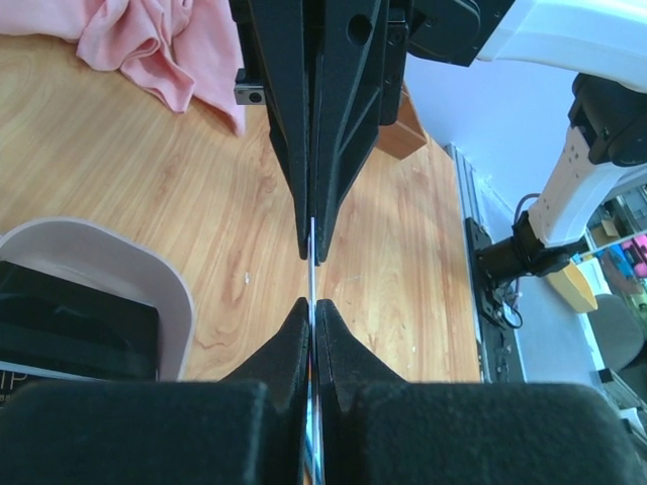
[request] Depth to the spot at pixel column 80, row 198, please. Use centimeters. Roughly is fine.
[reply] Around 27 cm
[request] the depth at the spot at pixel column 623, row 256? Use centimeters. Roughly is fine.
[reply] Around 386 cm
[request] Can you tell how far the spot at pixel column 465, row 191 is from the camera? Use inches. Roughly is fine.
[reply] Around 33 in
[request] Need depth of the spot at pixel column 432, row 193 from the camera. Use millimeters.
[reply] Around 701 mm
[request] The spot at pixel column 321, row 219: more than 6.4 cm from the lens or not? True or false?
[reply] True
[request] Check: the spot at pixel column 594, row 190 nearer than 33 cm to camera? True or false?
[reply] False
